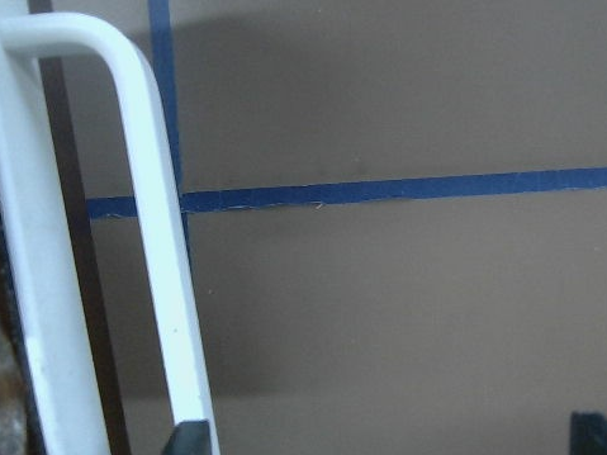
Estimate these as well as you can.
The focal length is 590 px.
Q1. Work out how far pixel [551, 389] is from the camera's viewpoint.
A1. It's roughly 0.278 metres from the lens.

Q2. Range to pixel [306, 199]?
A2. About 0.282 metres.

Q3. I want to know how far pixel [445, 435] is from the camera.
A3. About 0.285 metres from the camera.

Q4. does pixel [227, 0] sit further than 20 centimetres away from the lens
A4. Yep.

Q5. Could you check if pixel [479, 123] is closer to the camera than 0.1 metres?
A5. Nope.

